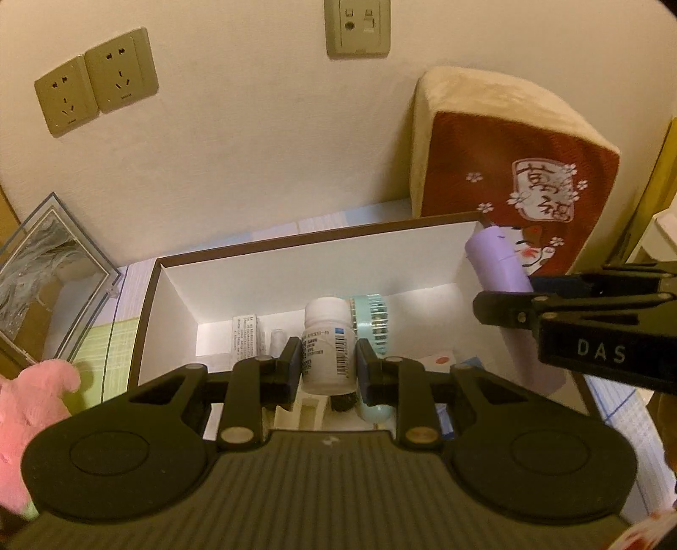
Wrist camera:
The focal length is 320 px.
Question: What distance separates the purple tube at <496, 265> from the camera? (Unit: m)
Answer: It's roughly 0.162 m from the lens.

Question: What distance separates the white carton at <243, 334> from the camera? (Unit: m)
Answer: It's roughly 0.310 m from the lens.

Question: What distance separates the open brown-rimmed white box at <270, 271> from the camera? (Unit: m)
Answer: It's roughly 0.315 m from the lens.

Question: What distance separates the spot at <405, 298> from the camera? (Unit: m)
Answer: It's roughly 0.376 m from the lens.

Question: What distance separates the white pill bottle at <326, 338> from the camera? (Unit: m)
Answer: It's roughly 0.141 m from the lens.

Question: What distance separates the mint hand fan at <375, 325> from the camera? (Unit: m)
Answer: It's roughly 0.292 m from the lens.

